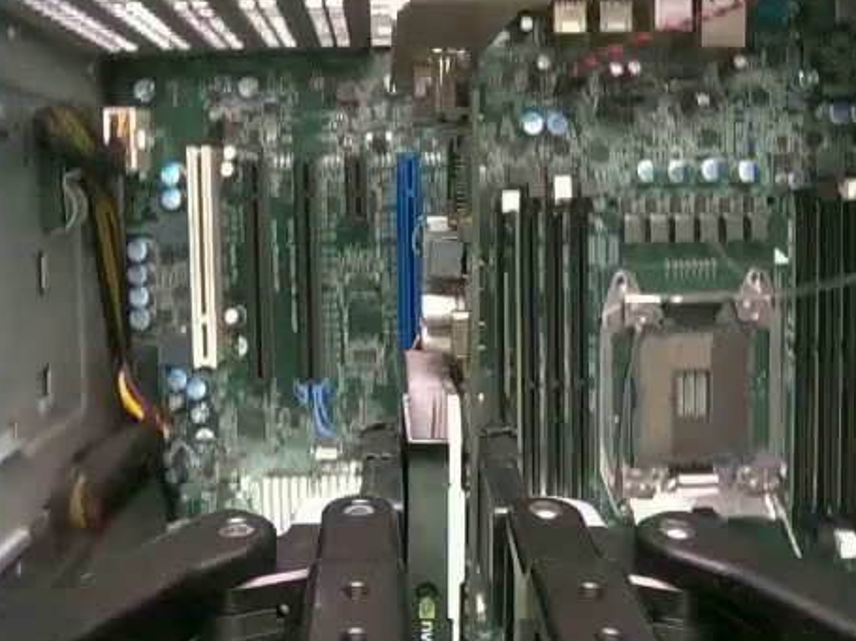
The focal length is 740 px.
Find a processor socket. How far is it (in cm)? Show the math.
Position in the image: (689, 388)
Endpoints: (599, 393), (787, 393)
Size in the image = 787 - 599 = 188 px
Physical size ≈ 8.0 cm
Distance = focal length · physical size / size in the image = 740 · 8.0 / 188 = 31.5 cm
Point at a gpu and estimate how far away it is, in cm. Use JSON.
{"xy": [431, 455], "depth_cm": 13.8}
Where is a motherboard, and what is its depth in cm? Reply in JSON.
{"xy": [343, 322], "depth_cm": 30.5}
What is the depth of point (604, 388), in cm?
30.6
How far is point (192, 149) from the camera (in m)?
0.290
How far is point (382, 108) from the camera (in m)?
0.303
